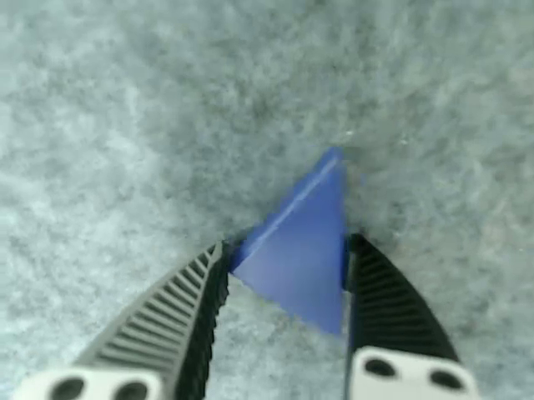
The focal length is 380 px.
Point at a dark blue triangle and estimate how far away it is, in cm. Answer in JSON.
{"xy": [299, 258], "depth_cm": 10.9}
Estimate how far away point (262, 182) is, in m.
0.106
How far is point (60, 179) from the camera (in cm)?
10.4
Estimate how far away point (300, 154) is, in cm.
10.3
